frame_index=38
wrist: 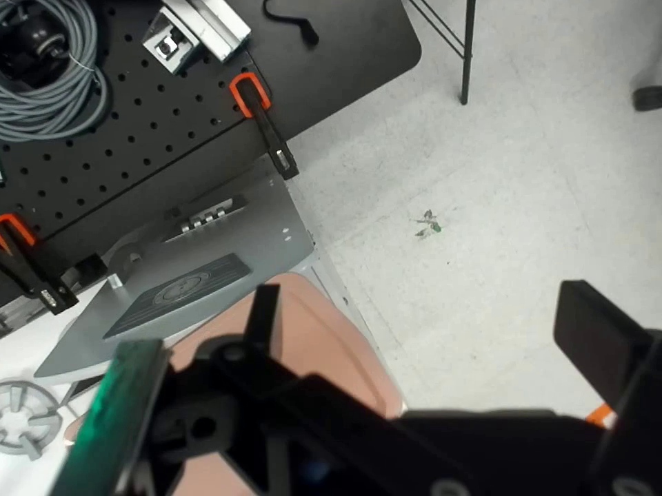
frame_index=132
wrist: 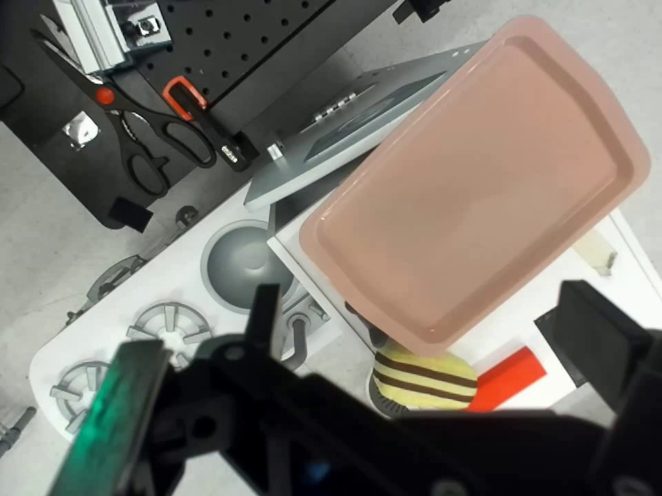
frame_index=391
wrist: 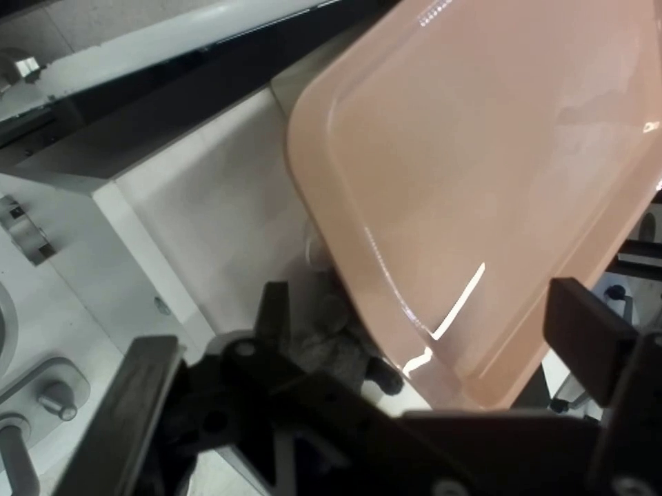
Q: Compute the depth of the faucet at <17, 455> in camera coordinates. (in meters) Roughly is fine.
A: 0.4
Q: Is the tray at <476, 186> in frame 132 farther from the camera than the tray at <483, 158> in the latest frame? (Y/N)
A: Y
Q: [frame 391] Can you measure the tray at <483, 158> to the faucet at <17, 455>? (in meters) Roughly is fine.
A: 0.5
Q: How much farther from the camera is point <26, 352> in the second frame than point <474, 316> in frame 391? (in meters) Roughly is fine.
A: 1.1
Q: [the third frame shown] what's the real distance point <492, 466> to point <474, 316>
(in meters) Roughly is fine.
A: 0.1
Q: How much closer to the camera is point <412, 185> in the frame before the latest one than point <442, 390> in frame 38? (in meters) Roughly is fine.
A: 1.1
